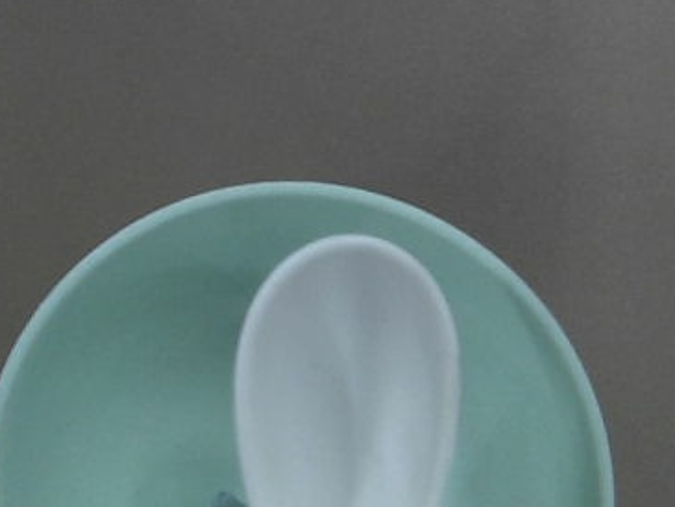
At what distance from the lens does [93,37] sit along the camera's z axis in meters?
0.244

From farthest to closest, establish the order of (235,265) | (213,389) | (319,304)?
(213,389) > (235,265) > (319,304)

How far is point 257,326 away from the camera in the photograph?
0.538 feet

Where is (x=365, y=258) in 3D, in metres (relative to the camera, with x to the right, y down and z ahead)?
(0.006, 0.001, 0.174)

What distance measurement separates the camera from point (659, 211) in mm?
238

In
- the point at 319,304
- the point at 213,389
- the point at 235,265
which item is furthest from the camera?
the point at 213,389

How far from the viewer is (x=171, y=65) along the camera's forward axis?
0.243 metres

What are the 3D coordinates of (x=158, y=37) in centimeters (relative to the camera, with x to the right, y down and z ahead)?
(-5.1, -6.1, 24.3)

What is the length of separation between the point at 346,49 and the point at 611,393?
0.118 meters

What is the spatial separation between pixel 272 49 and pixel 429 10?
1.75 inches

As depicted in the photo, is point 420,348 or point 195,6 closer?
point 420,348

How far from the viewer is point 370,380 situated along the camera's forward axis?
0.161 meters

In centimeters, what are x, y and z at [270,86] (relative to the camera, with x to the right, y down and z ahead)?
(-1.9, -4.7, 24.2)

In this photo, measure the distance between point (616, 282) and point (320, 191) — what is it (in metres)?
0.100

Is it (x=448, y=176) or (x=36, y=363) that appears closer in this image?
(x=36, y=363)

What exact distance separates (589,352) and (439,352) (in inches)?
3.17

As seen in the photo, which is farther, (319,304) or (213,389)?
(213,389)

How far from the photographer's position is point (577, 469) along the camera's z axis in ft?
0.595

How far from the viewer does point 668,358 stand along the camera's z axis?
0.235 meters

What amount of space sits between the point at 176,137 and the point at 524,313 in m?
0.114

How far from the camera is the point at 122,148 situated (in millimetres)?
241

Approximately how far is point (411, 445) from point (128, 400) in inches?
3.61

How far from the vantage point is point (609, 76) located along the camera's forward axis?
24.2 centimetres
